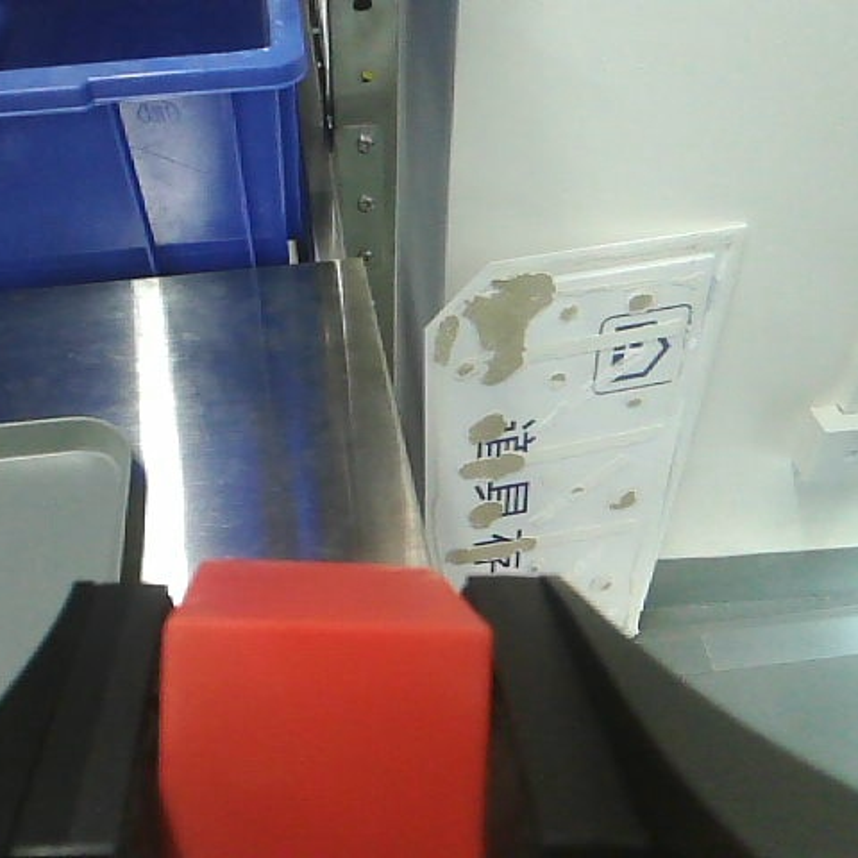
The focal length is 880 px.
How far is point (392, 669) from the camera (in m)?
0.09
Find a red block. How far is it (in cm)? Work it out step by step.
Location: (319, 653)
Opposite edges: (161, 708), (492, 708)
Span in pixels = 492 − 161 = 331 px
Physical span ≈ 3.2 cm
Distance from the camera = focal length × physical span ÷ span in pixels = 880 × 3.2 ÷ 331 = 8.5 cm
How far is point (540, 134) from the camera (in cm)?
77.4
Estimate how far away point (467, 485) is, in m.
1.02
